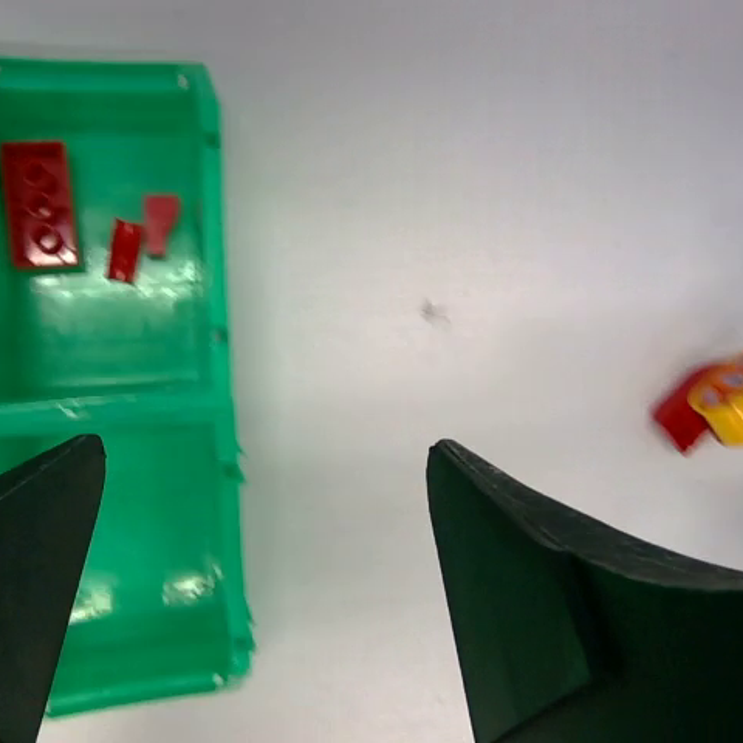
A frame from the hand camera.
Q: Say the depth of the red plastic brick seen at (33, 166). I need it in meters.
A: ~0.31 m.
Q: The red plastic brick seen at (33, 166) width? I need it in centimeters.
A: ~3 cm.
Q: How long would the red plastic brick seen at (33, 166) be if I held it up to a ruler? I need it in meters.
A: ~0.06 m.
